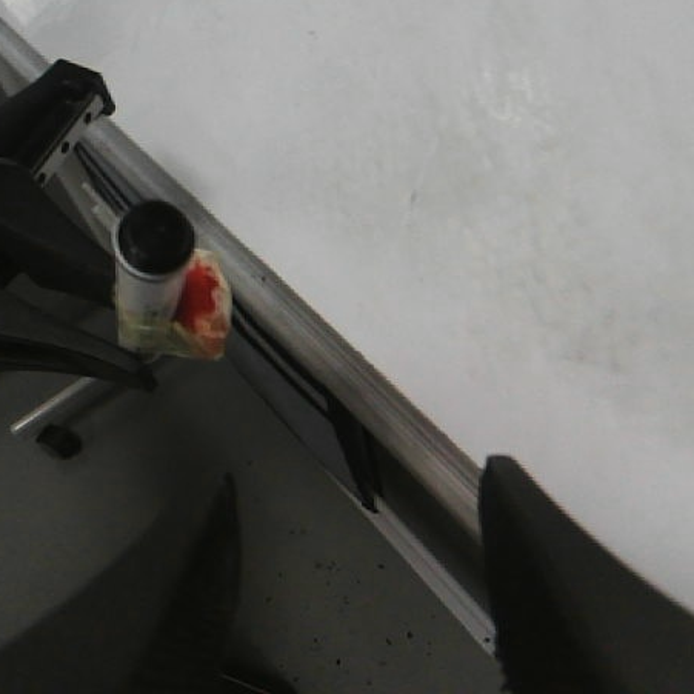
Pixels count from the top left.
Input: Compute the distance between the fingertips and the ledge @ <317, 370>.
Output: Around 18.2 cm
